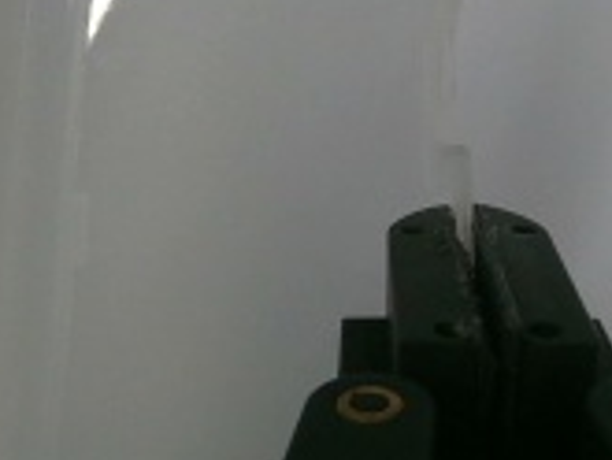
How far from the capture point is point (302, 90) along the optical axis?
16.8 centimetres

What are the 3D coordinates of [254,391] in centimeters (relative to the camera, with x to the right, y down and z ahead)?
(-0.9, 3.1, 15.6)

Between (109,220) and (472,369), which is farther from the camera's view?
(109,220)

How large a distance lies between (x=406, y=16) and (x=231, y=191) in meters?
0.05

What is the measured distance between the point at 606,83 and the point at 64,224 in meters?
0.12

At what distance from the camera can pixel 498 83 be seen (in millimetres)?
152

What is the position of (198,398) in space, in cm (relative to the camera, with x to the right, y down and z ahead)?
(-2.0, 3.3, 16.0)

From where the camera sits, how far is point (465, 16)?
157 millimetres

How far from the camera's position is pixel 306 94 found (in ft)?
0.55

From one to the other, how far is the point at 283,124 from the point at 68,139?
49 mm

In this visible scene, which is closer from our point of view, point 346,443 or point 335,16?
point 346,443

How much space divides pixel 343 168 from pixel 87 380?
0.222 ft

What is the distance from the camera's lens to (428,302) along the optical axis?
0.08m

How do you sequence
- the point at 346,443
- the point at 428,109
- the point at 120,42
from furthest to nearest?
1. the point at 120,42
2. the point at 428,109
3. the point at 346,443

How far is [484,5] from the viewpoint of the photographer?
15.6cm

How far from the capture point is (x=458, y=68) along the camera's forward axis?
6.11 inches

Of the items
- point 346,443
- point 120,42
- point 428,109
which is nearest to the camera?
point 346,443

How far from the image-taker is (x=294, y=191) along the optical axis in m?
0.16

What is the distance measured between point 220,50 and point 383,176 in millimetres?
46

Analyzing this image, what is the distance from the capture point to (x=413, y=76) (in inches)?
6.36

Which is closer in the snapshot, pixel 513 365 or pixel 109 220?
pixel 513 365

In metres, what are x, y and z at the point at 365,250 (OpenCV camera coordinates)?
(0.012, 0.004, 0.156)

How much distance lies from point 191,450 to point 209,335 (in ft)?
0.07
